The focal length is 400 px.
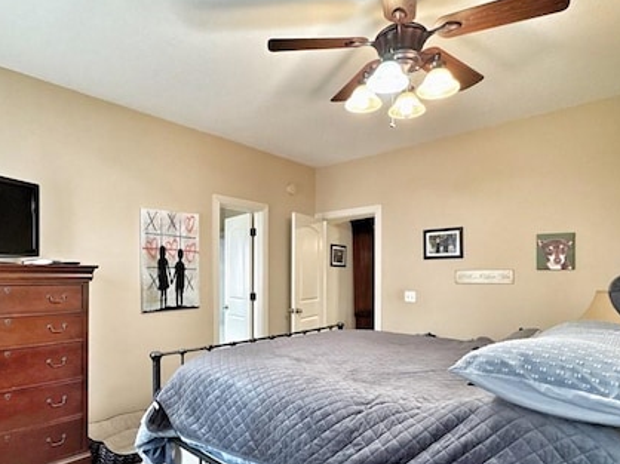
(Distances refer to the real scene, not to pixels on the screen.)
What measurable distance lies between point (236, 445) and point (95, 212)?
7.27 ft

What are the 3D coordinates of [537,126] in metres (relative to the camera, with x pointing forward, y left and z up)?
(3.77, -1.87, 0.85)

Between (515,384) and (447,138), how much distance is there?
11.2 ft

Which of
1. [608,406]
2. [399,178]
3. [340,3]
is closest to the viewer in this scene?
[608,406]

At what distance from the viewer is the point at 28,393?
2040mm

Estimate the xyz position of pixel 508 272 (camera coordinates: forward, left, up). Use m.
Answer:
(3.77, -1.71, -0.38)

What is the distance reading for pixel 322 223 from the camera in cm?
503

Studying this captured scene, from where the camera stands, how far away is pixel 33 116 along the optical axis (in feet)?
8.81

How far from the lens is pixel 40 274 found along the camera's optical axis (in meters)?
2.15

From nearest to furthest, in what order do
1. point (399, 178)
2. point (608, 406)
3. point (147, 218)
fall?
point (608, 406) < point (147, 218) < point (399, 178)

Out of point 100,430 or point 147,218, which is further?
point 147,218

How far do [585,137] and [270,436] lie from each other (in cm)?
345

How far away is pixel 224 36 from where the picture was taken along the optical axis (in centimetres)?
237

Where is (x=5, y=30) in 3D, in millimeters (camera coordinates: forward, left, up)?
(2183, 1739, 1140)

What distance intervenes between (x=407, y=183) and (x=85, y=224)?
315 centimetres

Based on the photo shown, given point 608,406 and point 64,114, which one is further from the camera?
point 64,114

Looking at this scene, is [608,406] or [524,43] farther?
[524,43]

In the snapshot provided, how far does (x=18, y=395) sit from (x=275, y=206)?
3143 mm

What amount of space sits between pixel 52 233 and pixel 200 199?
142 centimetres

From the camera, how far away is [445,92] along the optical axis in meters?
2.21

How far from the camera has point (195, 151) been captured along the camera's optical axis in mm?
3797

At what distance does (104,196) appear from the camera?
3.04 meters

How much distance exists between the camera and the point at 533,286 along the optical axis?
144 inches
